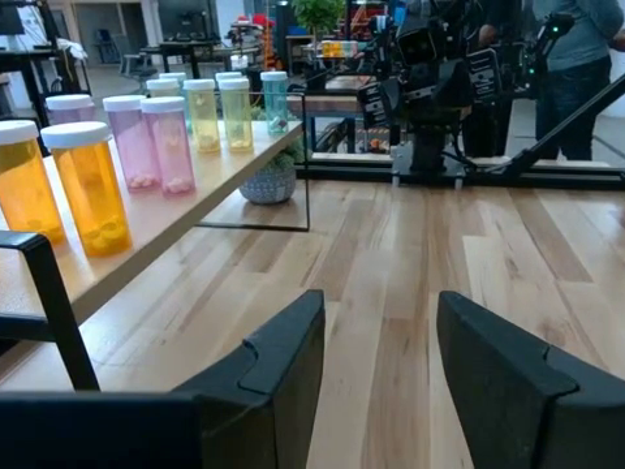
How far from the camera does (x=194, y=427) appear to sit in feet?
0.116

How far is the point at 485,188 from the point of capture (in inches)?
27.51

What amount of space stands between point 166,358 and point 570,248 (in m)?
0.472

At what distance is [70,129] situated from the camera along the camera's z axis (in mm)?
198

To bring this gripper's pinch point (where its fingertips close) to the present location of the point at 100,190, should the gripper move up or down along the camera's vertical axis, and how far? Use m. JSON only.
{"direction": "up", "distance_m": 0.040}

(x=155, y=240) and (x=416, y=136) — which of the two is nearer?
(x=155, y=240)

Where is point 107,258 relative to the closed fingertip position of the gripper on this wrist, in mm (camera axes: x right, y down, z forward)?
(-119, -8, 106)

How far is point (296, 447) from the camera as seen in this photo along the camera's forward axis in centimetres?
7.1

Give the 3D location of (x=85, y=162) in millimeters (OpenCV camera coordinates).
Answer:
(-101, -32, 198)

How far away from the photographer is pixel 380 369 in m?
0.336

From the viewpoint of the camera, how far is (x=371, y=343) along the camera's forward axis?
1.196 ft

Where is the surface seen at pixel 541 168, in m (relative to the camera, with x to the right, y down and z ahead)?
(0.406, -0.117, 0.714)

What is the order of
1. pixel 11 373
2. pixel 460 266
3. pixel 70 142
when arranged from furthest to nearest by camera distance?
pixel 460 266 > pixel 11 373 > pixel 70 142

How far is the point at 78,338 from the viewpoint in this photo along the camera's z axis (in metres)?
0.176

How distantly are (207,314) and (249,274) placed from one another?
7.8 centimetres

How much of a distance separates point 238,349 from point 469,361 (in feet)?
0.150

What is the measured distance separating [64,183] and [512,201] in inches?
24.31

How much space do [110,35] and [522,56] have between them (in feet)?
15.338

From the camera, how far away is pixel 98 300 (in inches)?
7.69

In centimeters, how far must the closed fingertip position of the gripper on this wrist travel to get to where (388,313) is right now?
30.4

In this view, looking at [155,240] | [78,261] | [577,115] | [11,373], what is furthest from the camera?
[577,115]

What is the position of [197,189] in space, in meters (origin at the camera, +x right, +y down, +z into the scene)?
(-0.079, -0.031, 0.299)

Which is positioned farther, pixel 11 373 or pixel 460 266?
pixel 460 266

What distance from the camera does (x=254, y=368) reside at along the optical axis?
66mm

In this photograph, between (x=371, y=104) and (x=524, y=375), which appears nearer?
(x=524, y=375)

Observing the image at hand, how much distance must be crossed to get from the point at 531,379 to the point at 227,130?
0.372 meters

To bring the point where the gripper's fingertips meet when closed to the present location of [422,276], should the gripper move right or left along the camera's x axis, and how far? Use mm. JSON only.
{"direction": "right", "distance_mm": 102}
